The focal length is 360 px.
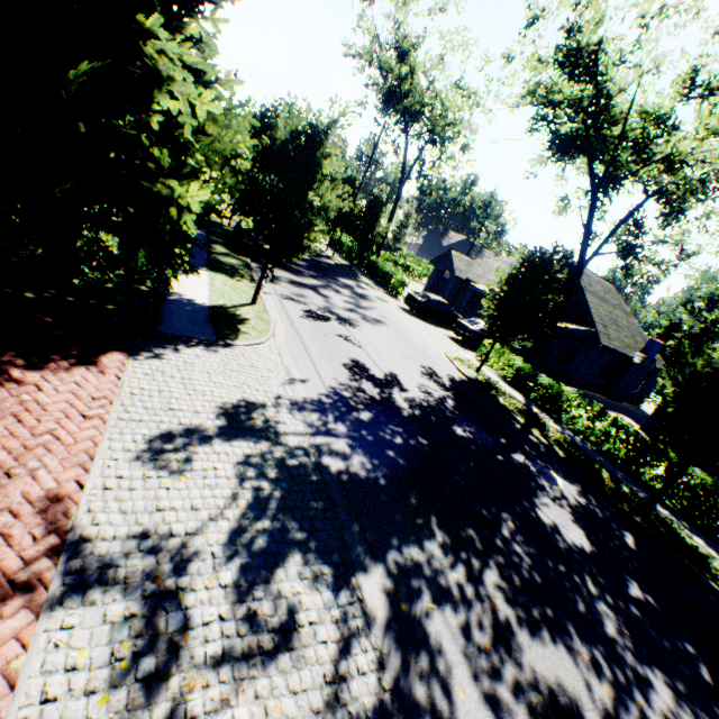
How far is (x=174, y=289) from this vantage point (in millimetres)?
10891

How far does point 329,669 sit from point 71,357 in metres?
6.19

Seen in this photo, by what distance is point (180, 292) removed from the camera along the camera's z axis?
10836mm

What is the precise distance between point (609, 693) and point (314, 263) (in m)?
25.8

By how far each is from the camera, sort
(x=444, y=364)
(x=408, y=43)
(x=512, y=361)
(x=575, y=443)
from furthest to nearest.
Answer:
(x=408, y=43) → (x=512, y=361) → (x=444, y=364) → (x=575, y=443)

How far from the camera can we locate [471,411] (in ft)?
40.5

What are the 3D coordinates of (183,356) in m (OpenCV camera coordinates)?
(-3.83, -0.06, 7.84)

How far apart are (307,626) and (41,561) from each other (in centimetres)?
275

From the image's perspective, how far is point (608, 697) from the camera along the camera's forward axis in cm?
474

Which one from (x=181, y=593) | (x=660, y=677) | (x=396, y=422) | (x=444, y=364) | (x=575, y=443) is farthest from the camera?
(x=444, y=364)

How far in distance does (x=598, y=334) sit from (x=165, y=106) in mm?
26524

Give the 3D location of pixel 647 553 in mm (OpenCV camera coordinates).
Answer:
(6945, 4670, 8664)

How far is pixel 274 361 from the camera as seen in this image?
31.1ft

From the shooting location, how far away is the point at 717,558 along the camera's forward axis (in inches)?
383

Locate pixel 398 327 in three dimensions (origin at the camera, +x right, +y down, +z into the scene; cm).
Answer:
(207, -171, 1923)

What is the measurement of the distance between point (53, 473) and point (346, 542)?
12.5 ft

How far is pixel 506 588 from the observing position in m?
5.72

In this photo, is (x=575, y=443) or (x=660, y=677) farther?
(x=575, y=443)

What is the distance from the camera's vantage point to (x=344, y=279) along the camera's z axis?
85.6 feet

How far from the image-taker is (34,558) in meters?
3.51

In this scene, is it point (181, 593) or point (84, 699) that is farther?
point (181, 593)

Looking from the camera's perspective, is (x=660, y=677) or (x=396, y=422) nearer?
(x=660, y=677)

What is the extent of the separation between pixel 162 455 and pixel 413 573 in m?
4.04
